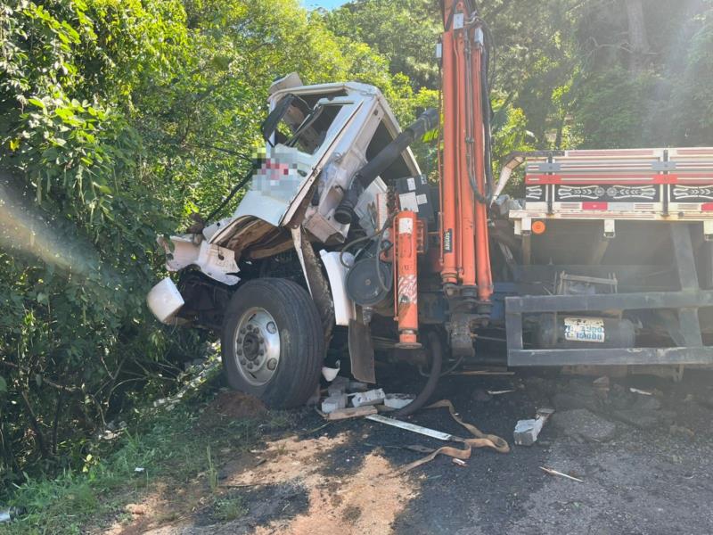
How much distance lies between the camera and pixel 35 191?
180 inches

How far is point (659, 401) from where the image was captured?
4586 millimetres

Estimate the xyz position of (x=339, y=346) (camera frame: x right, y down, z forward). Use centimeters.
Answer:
(-15, 69, 565)

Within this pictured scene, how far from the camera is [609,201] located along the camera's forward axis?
436cm

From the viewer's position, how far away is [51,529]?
11.5 ft

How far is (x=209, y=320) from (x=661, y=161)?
4.05 meters

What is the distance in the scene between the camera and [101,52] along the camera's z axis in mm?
5238

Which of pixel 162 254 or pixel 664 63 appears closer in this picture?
pixel 162 254

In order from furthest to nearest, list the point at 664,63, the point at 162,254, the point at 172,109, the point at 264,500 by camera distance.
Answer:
1. the point at 664,63
2. the point at 172,109
3. the point at 162,254
4. the point at 264,500

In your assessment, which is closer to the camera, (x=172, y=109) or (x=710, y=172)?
(x=710, y=172)

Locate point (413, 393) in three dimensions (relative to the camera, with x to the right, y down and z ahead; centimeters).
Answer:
(47, 105, 534)

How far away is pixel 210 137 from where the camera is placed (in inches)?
284

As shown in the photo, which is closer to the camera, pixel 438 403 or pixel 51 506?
pixel 51 506

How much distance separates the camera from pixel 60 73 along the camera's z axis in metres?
4.69

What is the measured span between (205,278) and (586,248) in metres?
3.32

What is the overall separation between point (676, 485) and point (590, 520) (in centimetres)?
72

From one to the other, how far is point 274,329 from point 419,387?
1347 millimetres

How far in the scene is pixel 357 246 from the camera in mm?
5234

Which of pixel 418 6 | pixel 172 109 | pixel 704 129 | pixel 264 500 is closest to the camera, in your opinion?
pixel 264 500

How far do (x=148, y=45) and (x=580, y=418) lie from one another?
4.59 meters

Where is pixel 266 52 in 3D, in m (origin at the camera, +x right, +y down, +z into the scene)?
(-1.64, -3.94, 11.75)

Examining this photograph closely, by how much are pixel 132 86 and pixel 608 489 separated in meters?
5.06

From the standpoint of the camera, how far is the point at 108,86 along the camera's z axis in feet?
18.1
